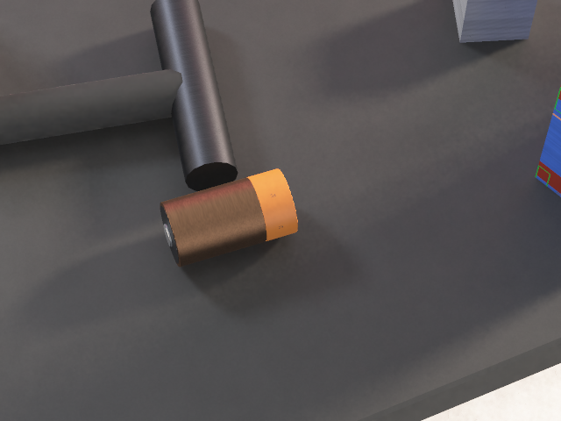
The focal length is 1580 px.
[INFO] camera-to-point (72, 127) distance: 80.7 cm.
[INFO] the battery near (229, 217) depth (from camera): 76.1 cm.
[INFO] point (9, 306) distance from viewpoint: 76.9 cm.
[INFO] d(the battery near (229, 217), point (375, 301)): 8.3 cm.
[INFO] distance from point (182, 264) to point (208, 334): 3.6 cm.
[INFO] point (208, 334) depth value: 76.3 cm.
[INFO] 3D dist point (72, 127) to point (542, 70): 25.2 cm.
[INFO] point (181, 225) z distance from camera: 75.7 cm.
